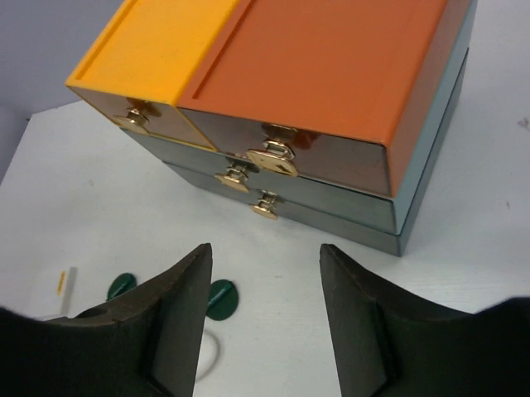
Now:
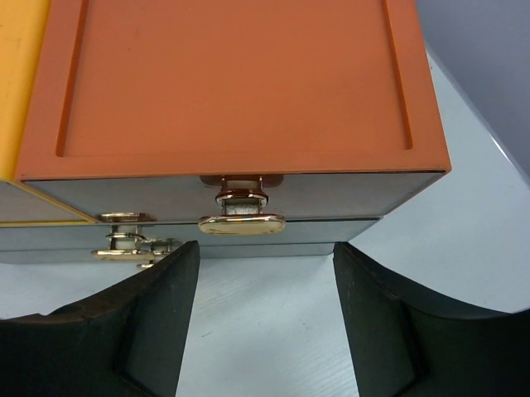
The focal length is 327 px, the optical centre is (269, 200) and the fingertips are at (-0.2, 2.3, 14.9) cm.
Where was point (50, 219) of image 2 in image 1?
[199, 141]
